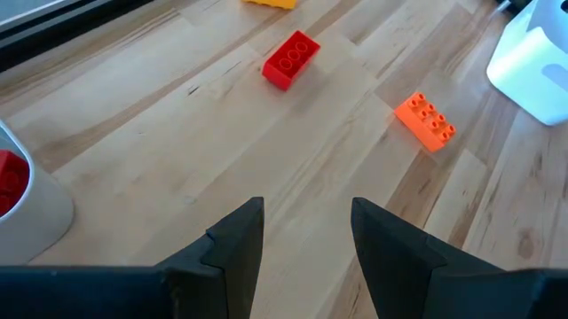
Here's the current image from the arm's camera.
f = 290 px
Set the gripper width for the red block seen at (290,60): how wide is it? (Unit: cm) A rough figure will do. Just about 3 cm.
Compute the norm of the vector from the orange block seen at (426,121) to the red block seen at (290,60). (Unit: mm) Somewhere around 162 mm.
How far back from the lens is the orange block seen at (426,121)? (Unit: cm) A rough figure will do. I'd say 31 cm.
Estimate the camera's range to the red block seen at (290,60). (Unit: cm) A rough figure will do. Approximately 29 cm.
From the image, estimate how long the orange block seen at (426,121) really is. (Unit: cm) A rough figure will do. About 6 cm, I think.
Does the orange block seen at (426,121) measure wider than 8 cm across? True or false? false
